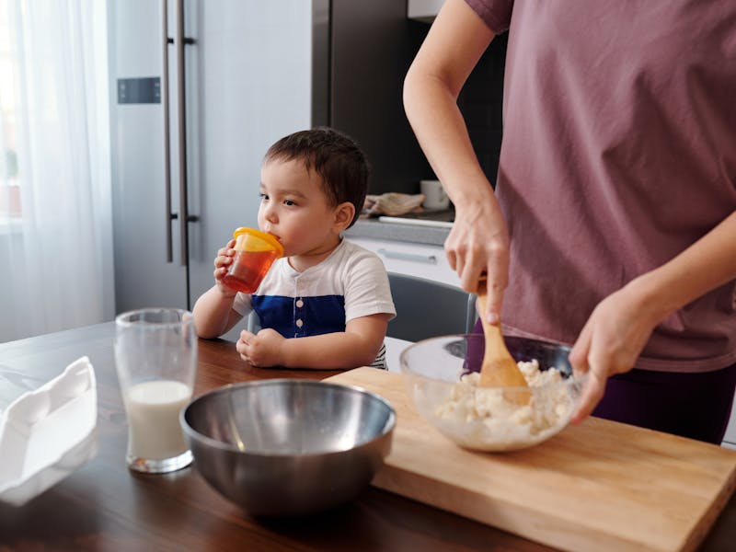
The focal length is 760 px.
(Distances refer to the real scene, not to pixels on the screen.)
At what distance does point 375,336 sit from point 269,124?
1.51 m

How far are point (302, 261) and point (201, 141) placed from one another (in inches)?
59.9

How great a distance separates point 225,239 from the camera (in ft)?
9.28

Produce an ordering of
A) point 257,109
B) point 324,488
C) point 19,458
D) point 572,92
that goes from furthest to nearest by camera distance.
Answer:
point 257,109, point 572,92, point 19,458, point 324,488

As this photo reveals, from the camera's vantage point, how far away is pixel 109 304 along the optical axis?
3236 millimetres

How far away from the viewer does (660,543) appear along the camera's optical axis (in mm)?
631

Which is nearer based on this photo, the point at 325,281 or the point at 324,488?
the point at 324,488

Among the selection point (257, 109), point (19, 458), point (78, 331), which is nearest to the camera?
point (19, 458)

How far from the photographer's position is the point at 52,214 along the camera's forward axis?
2.98 metres

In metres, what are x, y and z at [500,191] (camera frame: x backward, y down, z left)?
(-1.14, -0.13, -0.20)

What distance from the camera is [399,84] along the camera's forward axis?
117 inches

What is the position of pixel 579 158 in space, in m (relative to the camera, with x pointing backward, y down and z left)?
(-1.04, -0.16, -0.29)

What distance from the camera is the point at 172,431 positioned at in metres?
0.76

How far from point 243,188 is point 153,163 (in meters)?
0.50

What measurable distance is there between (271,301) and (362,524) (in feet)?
2.68

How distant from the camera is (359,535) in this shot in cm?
65

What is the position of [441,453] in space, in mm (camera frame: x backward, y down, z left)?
(-796, 185, -77)

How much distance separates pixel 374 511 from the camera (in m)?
0.70

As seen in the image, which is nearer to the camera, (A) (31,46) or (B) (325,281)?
(B) (325,281)

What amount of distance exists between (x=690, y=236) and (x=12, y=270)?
8.52ft

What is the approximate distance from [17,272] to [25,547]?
2538 mm

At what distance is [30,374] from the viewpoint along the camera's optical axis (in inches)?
42.5

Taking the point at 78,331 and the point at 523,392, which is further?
the point at 78,331
